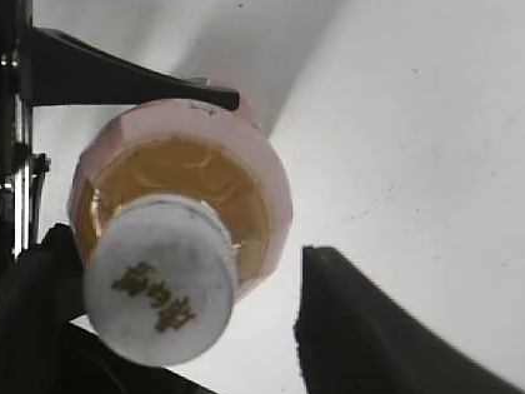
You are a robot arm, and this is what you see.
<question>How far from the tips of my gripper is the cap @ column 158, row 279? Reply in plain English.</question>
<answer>Measured at the fingertips, my distance to the cap @ column 158, row 279 is 1.2 cm.</answer>
